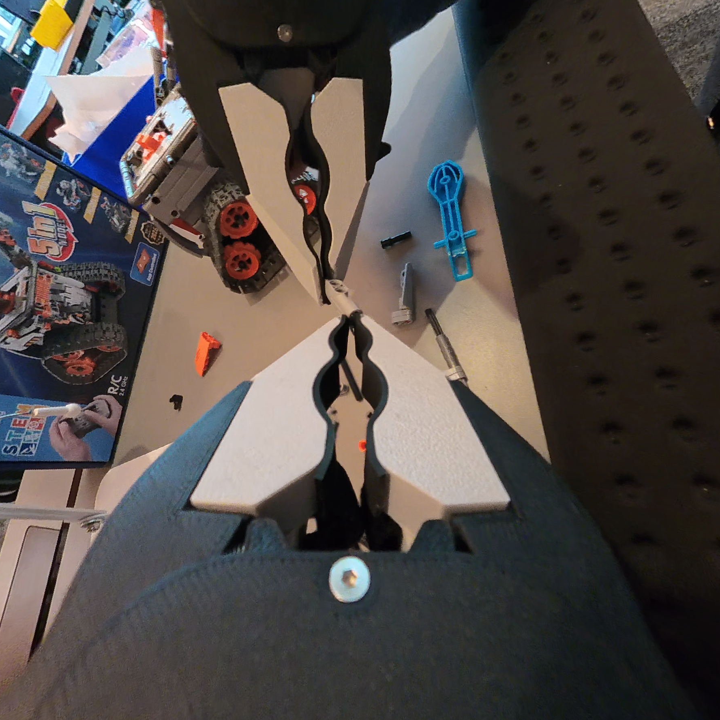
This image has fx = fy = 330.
The z-distance from the camera to point [516, 367] is 19.2 centimeters.
The distance between the lens and point [534, 424] is 18.1 centimeters.
The straight-line distance between the black studded panel seen at [616, 258] and the grey axle seen at [445, 351] is 9.7 centimeters.
Relative to the camera, the grey axle seen at [445, 351] is deeper than the black studded panel seen at [616, 258] by 4.5 centimeters.
Between point [577, 104] and point [30, 432], the object deeper in the scene is point [30, 432].
The depth at the blue box seen at [48, 301] is 32.7 centimeters.
The z-distance from the camera to point [114, 499] is 33.9 centimeters.
Point [128, 418] lies at roughly 37.5 centimeters from the camera.
